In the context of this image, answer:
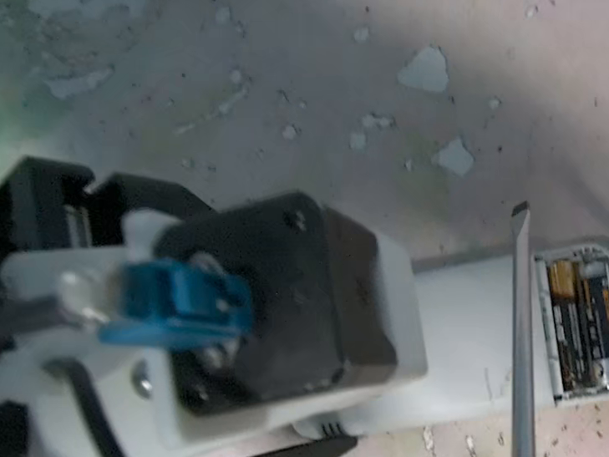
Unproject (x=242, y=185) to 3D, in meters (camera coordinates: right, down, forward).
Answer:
(-0.022, -0.015, 0.275)

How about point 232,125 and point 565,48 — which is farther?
point 232,125

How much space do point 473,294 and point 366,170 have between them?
0.071 metres

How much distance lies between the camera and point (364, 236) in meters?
0.114

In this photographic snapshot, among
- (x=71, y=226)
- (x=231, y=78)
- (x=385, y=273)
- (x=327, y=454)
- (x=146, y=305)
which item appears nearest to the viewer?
(x=146, y=305)

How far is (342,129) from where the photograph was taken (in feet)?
0.844

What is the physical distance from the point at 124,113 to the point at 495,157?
17.0 cm

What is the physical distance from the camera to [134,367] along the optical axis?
4.48 inches

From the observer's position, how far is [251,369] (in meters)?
0.100

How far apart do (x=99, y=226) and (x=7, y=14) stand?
0.660 ft

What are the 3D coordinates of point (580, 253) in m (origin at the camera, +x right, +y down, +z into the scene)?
(0.100, 0.006, 0.197)

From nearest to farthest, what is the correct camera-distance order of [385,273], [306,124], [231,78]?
[385,273]
[306,124]
[231,78]

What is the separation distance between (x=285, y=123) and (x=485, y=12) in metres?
0.094

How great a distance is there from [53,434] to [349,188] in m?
0.140

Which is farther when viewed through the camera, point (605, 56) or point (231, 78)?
point (231, 78)

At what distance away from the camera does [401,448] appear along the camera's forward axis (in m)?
0.220

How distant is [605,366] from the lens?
7.09 inches

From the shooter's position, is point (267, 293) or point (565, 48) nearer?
point (267, 293)

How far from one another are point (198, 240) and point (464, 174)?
0.145 metres

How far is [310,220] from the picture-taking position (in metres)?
0.100

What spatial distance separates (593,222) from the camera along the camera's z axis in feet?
0.653

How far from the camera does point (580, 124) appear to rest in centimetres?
20.9

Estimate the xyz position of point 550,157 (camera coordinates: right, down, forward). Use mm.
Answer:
(93, -28, 212)
